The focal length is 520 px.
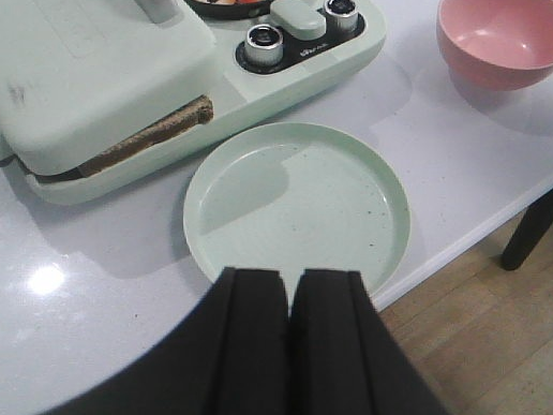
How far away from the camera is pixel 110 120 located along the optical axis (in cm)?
37.2

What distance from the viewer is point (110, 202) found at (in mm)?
453

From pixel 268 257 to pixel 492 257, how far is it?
1.042m

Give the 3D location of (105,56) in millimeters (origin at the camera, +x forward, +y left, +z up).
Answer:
(385, 124, 110)

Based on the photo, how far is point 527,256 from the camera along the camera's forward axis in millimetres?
1307

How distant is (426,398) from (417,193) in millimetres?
404

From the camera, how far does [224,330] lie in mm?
90

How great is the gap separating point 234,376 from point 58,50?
0.376 m

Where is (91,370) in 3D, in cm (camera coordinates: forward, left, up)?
(38.1, 13.0, -11.4)

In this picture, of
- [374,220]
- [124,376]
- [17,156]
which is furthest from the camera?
[374,220]

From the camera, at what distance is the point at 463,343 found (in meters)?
1.192

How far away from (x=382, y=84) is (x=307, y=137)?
0.116 metres

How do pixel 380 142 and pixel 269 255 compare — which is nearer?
pixel 269 255

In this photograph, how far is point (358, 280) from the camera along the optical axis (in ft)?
0.362

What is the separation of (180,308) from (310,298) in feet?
1.047

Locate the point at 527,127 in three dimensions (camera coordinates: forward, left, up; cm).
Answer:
(50.9, -24.7, 7.9)

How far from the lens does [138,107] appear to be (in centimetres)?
37.7

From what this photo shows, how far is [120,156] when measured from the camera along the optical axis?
39.9cm

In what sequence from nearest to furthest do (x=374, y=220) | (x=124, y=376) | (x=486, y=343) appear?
(x=124, y=376) < (x=374, y=220) < (x=486, y=343)

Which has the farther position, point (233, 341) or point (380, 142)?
point (380, 142)

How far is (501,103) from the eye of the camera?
1.722 ft

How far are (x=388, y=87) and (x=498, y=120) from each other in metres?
0.113

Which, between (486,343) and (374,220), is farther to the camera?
(486,343)
